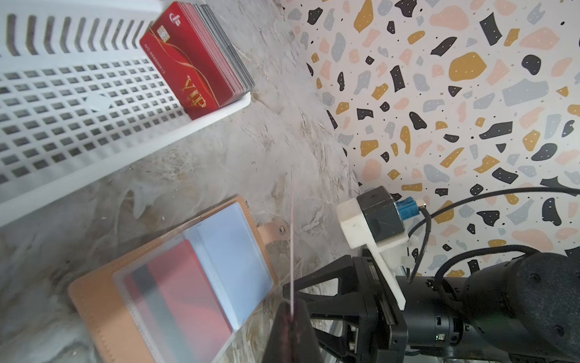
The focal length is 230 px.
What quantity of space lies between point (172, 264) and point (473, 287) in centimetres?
24.3

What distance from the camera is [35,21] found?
141mm

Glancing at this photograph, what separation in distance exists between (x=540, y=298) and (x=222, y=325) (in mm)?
227

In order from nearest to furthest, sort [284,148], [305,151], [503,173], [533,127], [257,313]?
[257,313] < [284,148] < [305,151] < [533,127] < [503,173]

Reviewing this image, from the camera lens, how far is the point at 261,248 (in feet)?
0.87

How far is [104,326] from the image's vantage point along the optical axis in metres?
0.14

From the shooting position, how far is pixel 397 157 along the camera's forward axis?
0.60 metres

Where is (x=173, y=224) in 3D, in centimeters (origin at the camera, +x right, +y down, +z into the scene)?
(-9.8, 3.4, 19.7)

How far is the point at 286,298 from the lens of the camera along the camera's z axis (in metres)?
0.25

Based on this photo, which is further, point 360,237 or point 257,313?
point 257,313

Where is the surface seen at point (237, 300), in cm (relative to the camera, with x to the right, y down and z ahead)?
(-4.8, 10.2, 21.4)

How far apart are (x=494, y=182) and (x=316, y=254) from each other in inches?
18.77

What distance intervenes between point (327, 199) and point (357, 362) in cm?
25.6

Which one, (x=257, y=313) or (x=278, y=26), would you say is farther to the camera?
(x=278, y=26)

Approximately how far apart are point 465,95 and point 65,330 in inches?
26.86

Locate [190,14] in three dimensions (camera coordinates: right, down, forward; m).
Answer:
(-0.087, -0.136, 0.204)

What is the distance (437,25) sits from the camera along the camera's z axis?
1.612ft

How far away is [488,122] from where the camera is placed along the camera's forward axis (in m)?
0.51

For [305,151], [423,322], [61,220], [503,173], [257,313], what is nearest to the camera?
[61,220]

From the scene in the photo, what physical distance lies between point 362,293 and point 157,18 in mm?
289

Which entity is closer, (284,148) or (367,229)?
(367,229)

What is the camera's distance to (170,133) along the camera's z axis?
172 mm

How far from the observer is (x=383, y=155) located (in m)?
0.61
